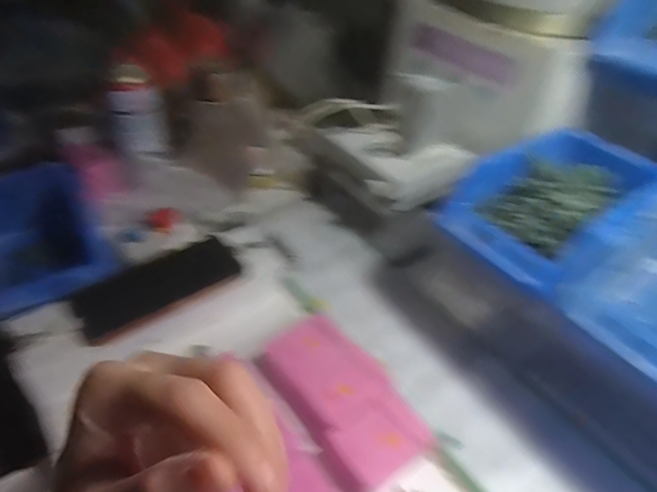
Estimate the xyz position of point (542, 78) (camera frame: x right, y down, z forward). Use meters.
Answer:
(0.238, -0.186, 0.514)

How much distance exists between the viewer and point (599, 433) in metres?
0.402

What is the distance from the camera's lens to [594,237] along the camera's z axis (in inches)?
13.53

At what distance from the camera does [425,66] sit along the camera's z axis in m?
0.594

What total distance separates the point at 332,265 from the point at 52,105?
69.7 centimetres

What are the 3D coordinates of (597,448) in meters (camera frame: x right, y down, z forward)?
(0.229, 0.172, 0.394)

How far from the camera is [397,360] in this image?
0.453 m

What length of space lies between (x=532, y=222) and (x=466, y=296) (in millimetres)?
164

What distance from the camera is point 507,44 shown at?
53.3 centimetres

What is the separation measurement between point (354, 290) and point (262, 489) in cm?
39.0

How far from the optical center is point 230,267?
1.579 feet

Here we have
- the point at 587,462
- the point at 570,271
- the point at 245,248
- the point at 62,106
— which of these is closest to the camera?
the point at 570,271

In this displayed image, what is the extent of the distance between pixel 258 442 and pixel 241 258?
36.0 cm

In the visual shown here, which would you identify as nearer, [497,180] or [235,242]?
[497,180]

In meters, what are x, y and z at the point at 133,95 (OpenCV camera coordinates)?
(-0.245, -0.189, 0.582)

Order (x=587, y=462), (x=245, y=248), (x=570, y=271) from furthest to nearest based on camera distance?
(x=245, y=248)
(x=587, y=462)
(x=570, y=271)

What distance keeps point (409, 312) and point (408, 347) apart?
0.062m

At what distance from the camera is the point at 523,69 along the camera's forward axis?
52.9 cm

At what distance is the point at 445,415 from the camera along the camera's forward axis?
418mm

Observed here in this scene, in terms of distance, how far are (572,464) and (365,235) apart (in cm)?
33.3

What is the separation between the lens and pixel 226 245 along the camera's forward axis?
1.672 feet

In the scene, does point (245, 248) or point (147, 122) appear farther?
point (147, 122)

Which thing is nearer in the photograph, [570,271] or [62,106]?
[570,271]
